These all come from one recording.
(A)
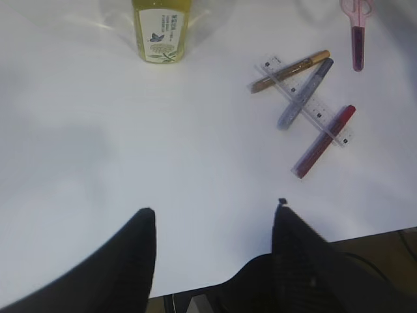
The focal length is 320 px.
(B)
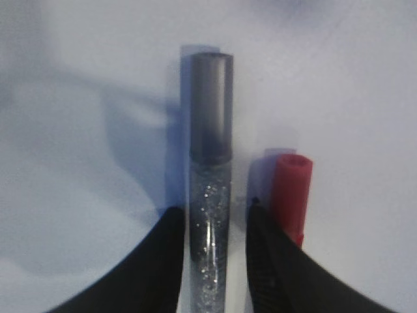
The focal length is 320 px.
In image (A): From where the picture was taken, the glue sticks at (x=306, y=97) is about 451 millimetres away.
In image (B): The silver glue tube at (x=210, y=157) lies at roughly 97 millimetres from the camera.
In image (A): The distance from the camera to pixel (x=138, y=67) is 427 millimetres.
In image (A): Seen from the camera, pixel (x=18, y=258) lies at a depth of 366 millimetres.
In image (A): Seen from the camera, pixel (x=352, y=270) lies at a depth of 78 millimetres.
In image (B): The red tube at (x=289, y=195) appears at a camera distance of 110 millimetres.
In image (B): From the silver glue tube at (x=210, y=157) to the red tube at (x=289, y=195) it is 33 millimetres.
